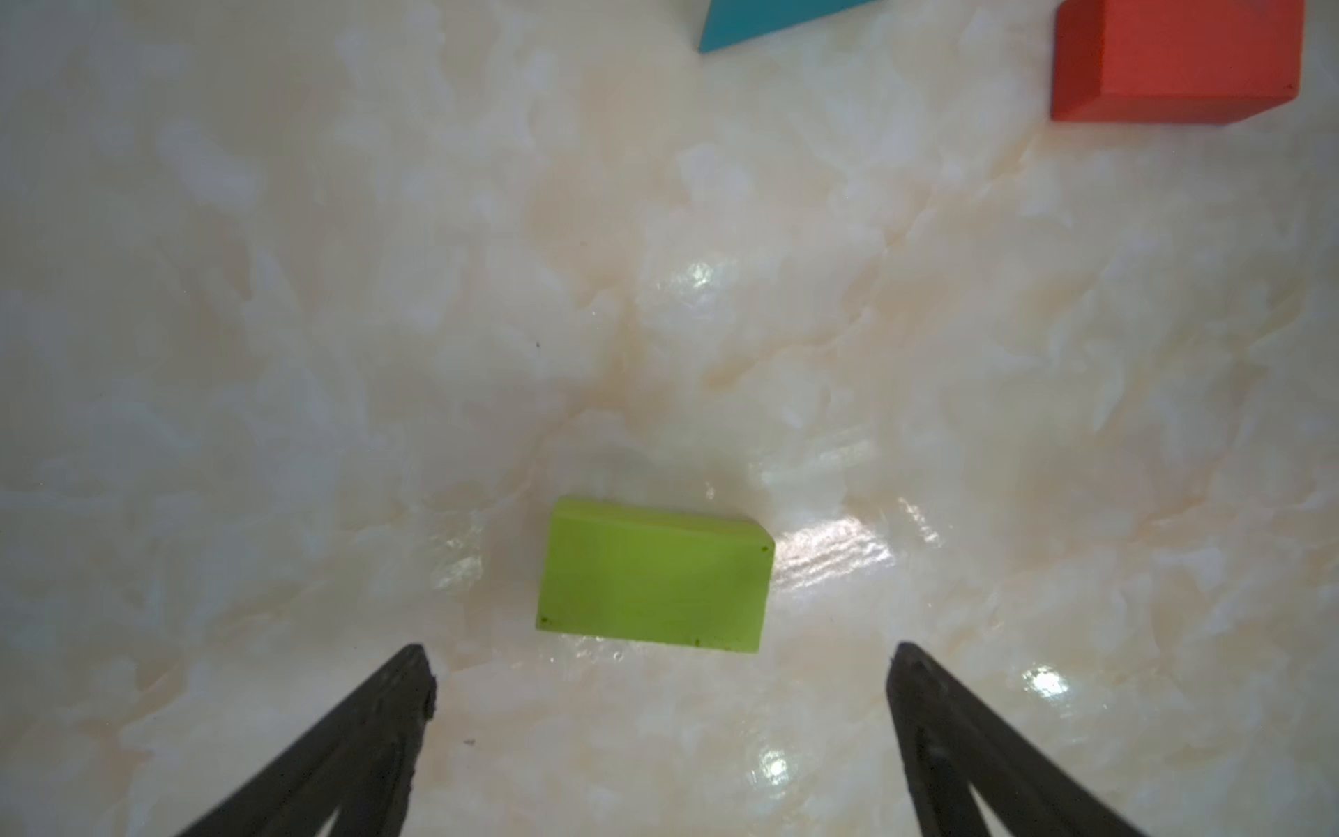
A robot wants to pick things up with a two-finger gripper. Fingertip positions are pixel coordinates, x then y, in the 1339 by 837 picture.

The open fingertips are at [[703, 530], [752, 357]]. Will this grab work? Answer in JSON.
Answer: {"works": false, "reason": "finger_hits_object"}

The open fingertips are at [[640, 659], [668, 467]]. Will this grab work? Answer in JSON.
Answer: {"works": true}

